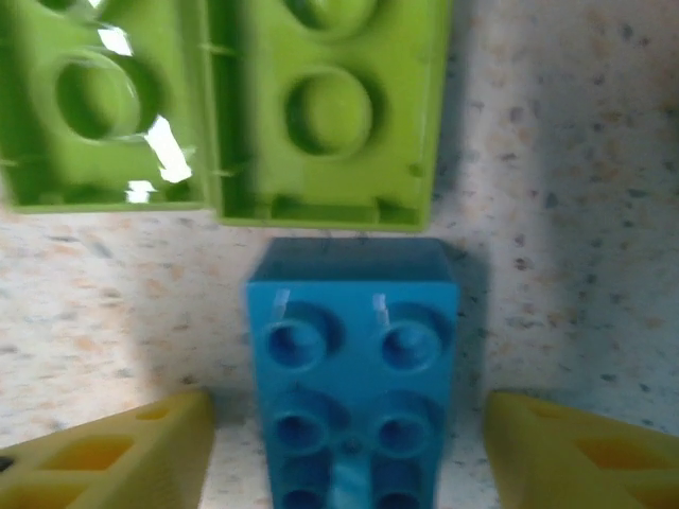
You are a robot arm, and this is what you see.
1. If you stretched a string from pixel (x=209, y=340) straight to pixel (x=655, y=197), how long would it be? Tell me briefly.
Around 3.5 inches, point to point.
2. checking depth order, pixel (x=29, y=436) or pixel (x=655, y=197) nearer the camera? Tell me briefly.
The nearer one is pixel (x=655, y=197).
3. Estimate how far from the lens pixel (x=209, y=340) is. Tell me briefly.
Close to 3.4 inches.
4. From the camera's viewpoint, is pixel (x=35, y=423) closer in than pixel (x=171, y=171)? Yes or no?
no
5. Work out how far pixel (x=653, y=423) is from the camera's viewpoint. Tell me briefly.
Looks like 3.6 inches.
6. How far is pixel (x=35, y=423) to pixel (x=171, y=171)? Tell me briefly.
~3.0 inches
